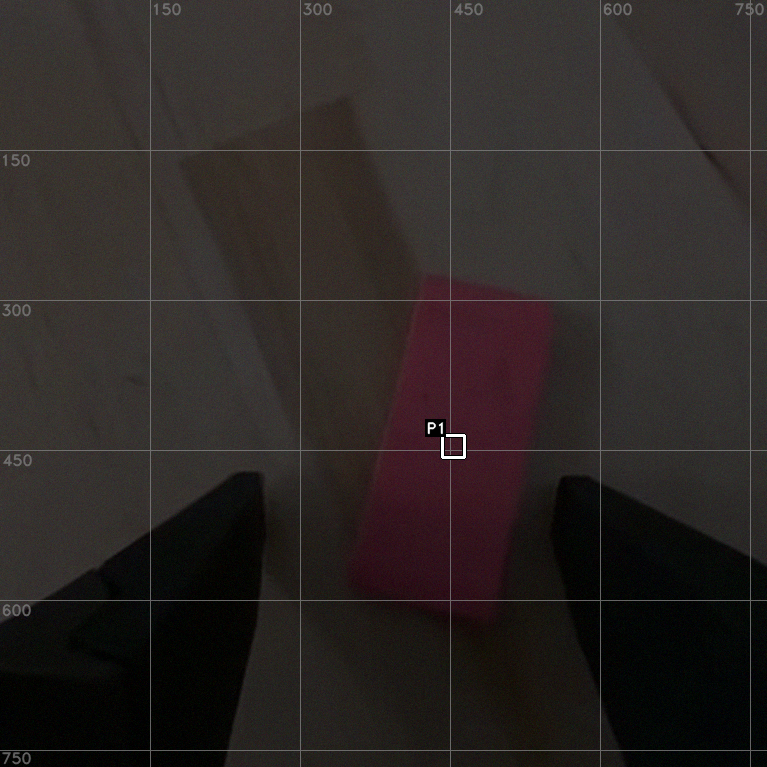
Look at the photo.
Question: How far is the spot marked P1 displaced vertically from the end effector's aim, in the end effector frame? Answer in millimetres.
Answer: up: 12mm

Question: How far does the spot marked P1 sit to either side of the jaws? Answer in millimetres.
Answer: right: 6mm

